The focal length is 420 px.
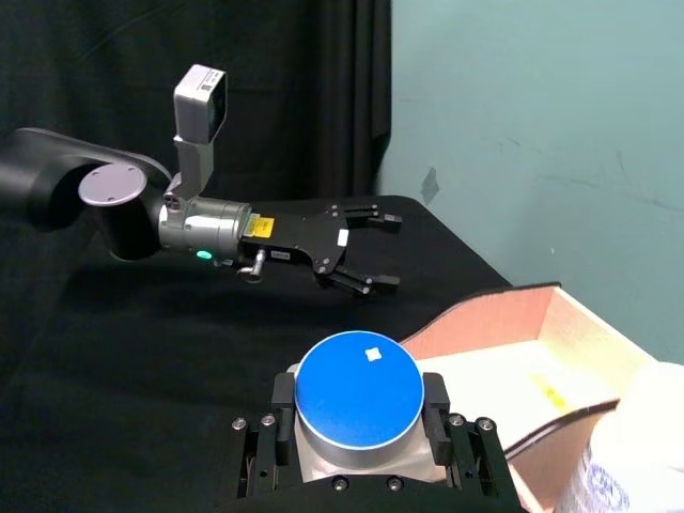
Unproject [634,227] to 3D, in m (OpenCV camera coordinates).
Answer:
(0.292, -0.029, 0.412)

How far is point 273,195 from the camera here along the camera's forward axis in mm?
1016

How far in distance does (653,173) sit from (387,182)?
0.675 metres

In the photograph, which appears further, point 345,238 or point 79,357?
point 79,357

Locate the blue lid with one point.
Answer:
(359,388)

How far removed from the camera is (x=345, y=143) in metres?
0.979

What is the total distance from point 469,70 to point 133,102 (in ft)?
2.067

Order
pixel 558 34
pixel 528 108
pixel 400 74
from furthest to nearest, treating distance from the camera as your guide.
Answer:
1. pixel 400 74
2. pixel 528 108
3. pixel 558 34

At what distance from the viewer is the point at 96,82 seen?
2.567ft

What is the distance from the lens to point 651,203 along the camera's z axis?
0.393 metres

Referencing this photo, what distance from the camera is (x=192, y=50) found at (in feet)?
2.703

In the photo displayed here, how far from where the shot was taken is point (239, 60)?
2.838 feet

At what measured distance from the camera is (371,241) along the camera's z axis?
701mm

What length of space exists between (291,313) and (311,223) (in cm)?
16.0

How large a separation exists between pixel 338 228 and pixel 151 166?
19.7 cm

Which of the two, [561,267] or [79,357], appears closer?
[79,357]

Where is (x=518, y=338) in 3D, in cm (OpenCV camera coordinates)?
(15.0, 6.8, 35.0)

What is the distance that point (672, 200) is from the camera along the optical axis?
374 millimetres
